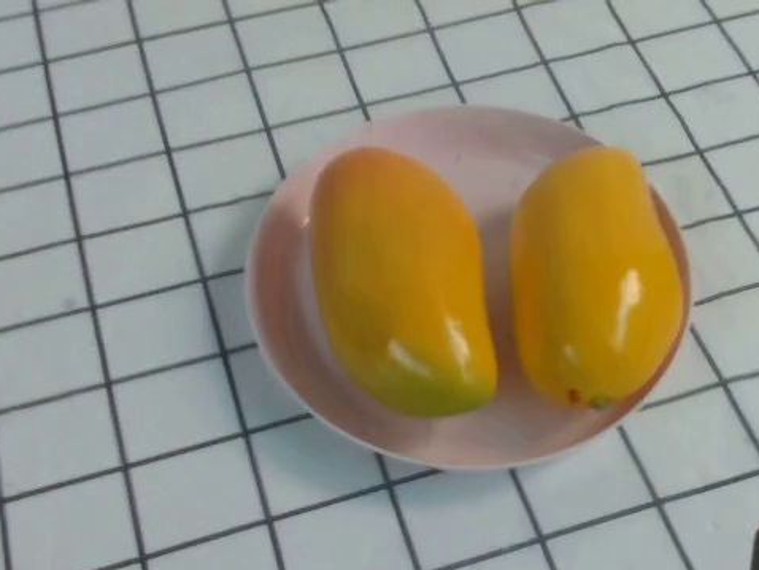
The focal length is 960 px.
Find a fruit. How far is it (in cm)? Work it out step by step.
Pixel: (397, 277)
Opposite edges: (318, 293), (482, 271)
Size in pixels = √((482 − 318)² + (293 − 271)²) = 165 px
Actual size ≈ 6.3 cm
Distance from the camera = focal length × actual size / size in pixels = 960 × 6.3 / 165 = 36.7 cm
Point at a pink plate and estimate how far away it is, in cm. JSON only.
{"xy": [489, 151], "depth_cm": 45.6}
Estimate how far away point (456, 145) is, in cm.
45.6
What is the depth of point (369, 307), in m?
0.354
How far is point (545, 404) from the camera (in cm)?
39.1
